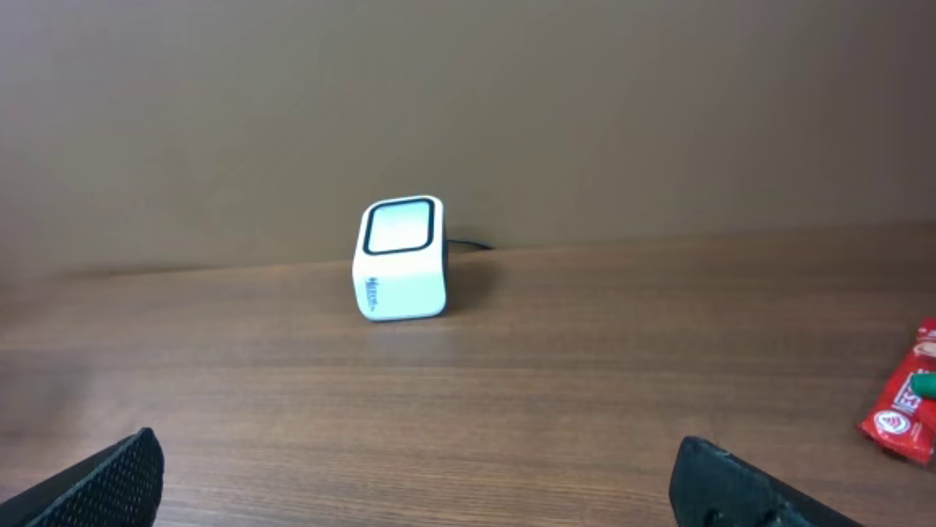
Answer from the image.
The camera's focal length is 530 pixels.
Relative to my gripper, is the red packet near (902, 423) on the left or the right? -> right
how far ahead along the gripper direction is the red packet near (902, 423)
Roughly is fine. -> 16 centimeters
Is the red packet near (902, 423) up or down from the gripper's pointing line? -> down
